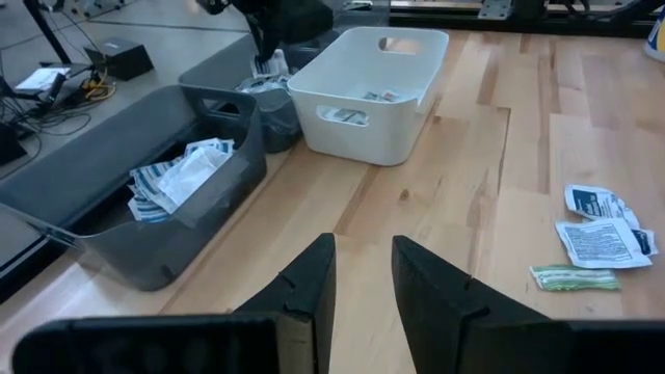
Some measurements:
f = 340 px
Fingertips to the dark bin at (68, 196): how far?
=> 327 mm.
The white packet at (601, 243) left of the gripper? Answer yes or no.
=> No.
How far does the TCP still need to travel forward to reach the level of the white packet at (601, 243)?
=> 138 mm.
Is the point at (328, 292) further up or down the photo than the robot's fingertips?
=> Down.
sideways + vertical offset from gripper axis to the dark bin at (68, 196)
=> Left by 260 mm / down by 56 mm.
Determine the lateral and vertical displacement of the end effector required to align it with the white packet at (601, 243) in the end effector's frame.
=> Right by 200 mm / down by 75 mm.
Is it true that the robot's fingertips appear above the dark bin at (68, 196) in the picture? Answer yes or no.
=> No.
